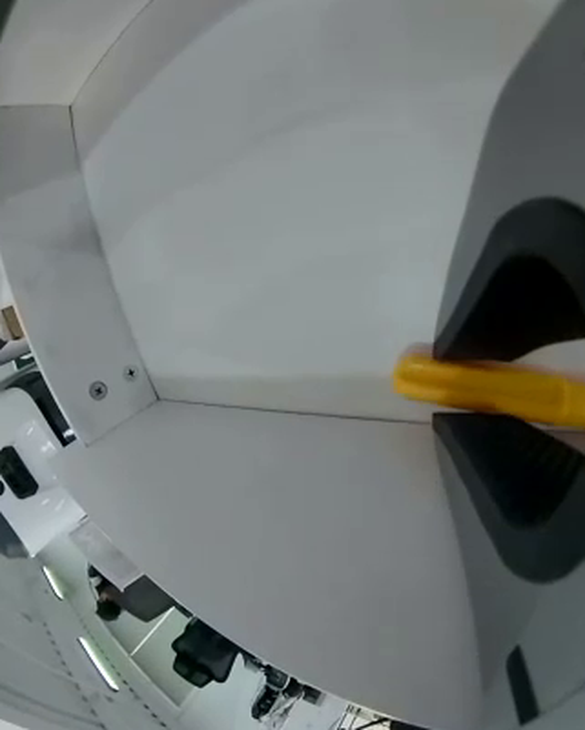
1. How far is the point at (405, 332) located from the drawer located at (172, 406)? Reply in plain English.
Just about 194 mm.
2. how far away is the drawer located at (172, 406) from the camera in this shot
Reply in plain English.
I'd say 223 mm.
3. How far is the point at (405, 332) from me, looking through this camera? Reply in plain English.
The camera is 113 mm from the point at (405, 332).
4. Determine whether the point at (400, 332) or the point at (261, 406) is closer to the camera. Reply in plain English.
Looks like the point at (400, 332).
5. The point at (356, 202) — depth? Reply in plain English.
Somewhere near 101 mm.
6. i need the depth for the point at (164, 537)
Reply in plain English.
97 mm.
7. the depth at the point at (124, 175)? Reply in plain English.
Estimated at 154 mm.
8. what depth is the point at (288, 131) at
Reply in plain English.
It's about 100 mm away.
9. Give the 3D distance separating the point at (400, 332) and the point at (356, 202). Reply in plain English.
That's roughly 57 mm.
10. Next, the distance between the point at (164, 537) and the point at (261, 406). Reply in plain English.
Straight line: 98 mm.
